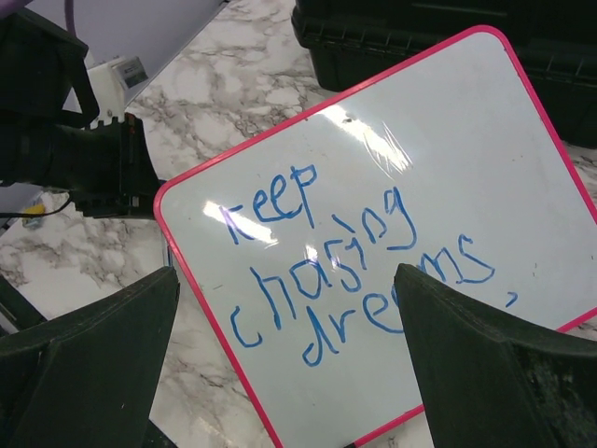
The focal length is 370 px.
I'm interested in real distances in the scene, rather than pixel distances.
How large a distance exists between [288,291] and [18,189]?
557 millimetres

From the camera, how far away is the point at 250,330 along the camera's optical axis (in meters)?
0.313

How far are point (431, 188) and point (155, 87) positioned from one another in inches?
21.72

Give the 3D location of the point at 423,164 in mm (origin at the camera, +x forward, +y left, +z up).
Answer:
(321, -107, 54)

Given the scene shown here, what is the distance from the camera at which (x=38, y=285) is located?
50.5cm

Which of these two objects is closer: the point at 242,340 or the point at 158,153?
the point at 242,340

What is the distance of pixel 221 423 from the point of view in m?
0.373

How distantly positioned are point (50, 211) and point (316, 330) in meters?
0.490

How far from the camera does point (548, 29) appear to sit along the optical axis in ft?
1.114

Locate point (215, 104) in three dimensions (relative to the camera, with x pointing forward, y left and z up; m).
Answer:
(0.602, 0.140, 0.201)

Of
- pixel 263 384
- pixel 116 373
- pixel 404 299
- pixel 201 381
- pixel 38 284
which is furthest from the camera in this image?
pixel 38 284

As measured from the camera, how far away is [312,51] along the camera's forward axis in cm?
50.0

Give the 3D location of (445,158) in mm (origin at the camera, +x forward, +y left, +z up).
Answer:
(322, -127, 60)

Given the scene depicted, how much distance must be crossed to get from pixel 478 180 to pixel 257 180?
19.4 cm

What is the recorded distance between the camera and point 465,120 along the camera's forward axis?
323 mm

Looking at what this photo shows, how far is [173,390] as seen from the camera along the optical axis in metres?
0.399

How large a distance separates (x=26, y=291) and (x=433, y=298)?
1.908 feet

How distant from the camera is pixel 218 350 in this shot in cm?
40.9

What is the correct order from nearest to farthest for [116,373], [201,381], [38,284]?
[116,373] → [201,381] → [38,284]

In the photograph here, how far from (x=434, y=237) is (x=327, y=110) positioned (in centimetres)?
14.5

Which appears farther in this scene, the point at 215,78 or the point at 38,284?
the point at 215,78

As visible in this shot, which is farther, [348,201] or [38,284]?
[38,284]

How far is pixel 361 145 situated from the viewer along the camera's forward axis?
31.9cm
